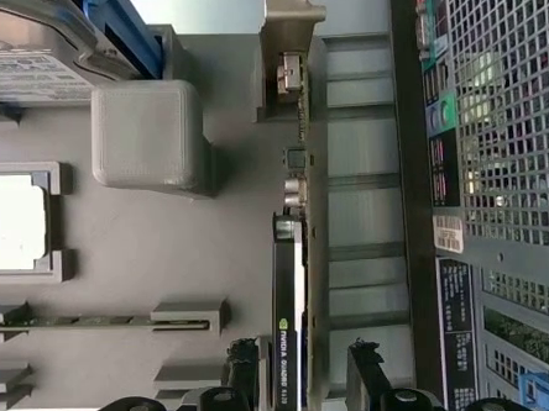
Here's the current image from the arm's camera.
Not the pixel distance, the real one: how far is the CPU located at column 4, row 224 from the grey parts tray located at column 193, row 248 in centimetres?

9.9 cm

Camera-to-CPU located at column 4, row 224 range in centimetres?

25.4 cm

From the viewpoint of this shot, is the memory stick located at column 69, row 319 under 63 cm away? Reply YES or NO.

YES

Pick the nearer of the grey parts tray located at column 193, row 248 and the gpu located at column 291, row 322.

The gpu

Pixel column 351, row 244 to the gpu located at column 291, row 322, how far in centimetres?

9.3 cm

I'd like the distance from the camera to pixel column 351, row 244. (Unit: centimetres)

27.8 cm

